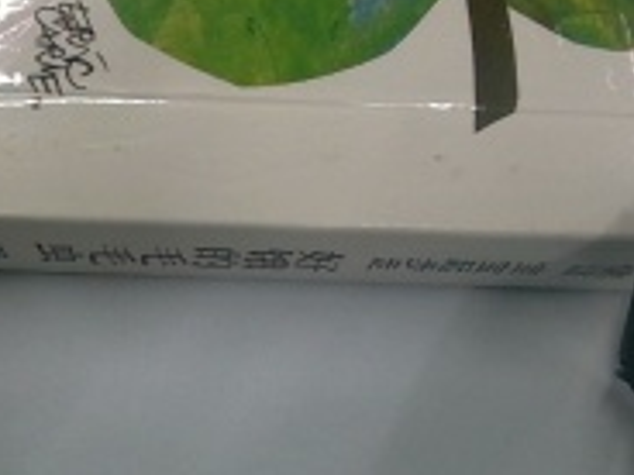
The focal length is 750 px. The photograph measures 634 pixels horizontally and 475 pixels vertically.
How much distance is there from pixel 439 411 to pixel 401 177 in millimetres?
34

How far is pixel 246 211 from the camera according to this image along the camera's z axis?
81 millimetres

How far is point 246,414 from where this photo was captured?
96 mm

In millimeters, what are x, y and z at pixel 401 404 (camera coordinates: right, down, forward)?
(11, 22, 100)

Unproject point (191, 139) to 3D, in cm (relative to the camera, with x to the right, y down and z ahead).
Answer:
(-1.4, -1.1, 8.2)

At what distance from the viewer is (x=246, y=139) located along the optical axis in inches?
3.26

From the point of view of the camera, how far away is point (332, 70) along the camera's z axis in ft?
0.28

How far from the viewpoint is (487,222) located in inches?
3.34

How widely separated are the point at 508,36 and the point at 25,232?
60mm

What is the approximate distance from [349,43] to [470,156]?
1.9 centimetres

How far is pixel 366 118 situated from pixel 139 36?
0.03 m

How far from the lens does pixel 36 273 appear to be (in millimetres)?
98

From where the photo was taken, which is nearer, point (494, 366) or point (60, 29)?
point (60, 29)

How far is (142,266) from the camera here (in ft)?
0.32

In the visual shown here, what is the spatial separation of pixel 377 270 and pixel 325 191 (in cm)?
2.2

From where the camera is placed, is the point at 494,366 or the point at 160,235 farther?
the point at 494,366

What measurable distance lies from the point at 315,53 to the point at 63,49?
29 mm

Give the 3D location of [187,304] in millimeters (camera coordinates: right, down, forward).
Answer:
(-18, 9, 100)

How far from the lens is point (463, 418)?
0.10m

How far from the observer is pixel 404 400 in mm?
100
